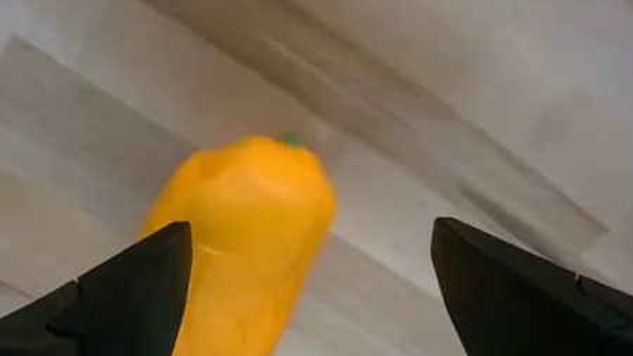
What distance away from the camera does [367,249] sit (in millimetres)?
170

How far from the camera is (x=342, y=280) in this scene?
0.17 meters

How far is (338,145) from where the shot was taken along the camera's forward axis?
0.15 metres

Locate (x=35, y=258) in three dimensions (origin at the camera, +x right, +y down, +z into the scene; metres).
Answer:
(-0.104, 0.030, 0.161)

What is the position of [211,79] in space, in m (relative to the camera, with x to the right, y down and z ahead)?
(-0.033, -0.031, 0.140)

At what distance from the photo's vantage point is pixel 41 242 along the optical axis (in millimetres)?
159

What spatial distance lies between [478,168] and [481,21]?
0.05 meters

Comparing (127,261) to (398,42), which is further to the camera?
(398,42)

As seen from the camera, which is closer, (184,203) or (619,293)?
(619,293)

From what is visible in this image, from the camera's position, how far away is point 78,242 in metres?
0.16

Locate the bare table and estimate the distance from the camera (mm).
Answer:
[2, 116], 139 mm

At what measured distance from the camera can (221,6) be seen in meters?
0.13

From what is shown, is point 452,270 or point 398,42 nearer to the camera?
point 452,270

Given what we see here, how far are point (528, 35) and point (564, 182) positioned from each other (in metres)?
0.05

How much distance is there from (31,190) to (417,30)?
138mm

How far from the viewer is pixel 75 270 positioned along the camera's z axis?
165mm

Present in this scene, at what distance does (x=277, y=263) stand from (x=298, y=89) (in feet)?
0.18

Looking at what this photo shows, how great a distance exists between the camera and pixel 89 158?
0.483ft
